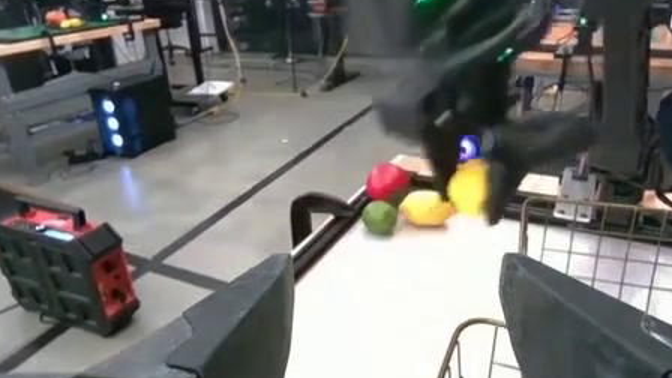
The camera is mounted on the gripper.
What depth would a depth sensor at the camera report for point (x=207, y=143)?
around 3.73 m

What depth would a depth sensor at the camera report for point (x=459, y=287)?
around 0.60 m

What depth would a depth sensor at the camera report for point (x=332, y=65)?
around 5.09 m

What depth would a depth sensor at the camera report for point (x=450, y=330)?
around 0.53 m

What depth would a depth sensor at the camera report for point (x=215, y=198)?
around 2.87 m

